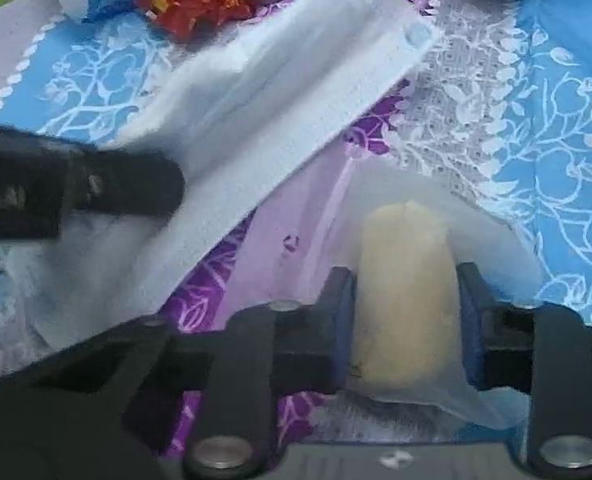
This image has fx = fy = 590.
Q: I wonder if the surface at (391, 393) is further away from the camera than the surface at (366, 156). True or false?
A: false
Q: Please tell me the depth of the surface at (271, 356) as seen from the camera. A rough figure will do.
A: ~9 centimeters
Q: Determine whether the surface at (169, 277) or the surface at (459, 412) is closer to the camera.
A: the surface at (459, 412)
